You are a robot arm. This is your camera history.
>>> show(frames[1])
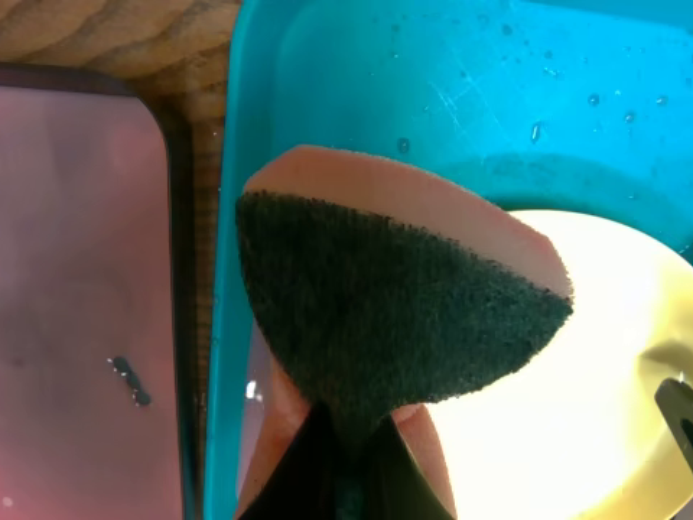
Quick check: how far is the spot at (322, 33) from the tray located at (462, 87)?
0.056 meters
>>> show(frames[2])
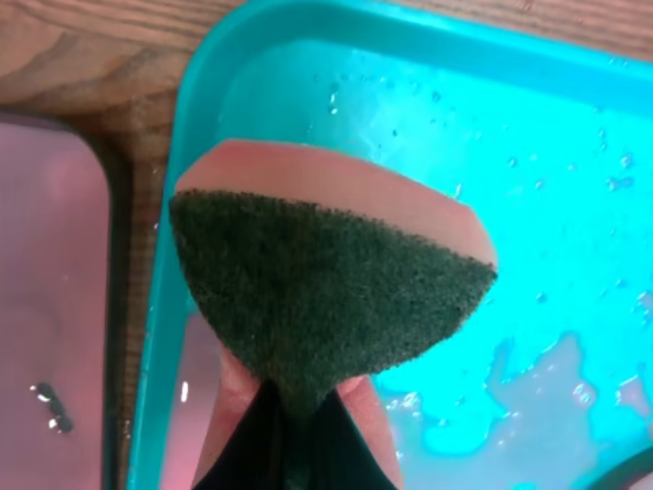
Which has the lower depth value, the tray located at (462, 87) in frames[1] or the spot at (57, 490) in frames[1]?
the tray located at (462, 87) in frames[1]
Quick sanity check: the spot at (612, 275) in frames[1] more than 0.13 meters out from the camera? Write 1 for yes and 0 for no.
1
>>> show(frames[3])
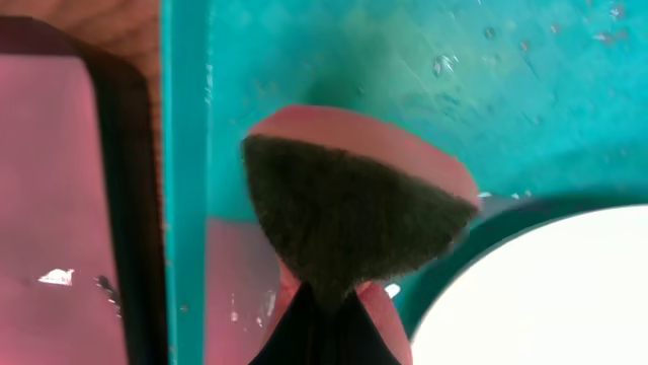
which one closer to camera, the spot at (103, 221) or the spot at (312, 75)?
the spot at (312, 75)
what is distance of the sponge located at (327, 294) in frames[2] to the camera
0.082 meters
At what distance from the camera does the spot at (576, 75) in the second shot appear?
0.174 meters
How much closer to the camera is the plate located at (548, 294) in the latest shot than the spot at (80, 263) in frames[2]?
0.029 meters
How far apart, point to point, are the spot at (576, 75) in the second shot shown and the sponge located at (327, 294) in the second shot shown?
0.152 meters
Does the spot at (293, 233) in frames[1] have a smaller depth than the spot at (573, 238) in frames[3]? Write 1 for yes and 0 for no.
1
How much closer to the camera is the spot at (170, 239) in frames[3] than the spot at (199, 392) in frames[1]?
0.066 meters
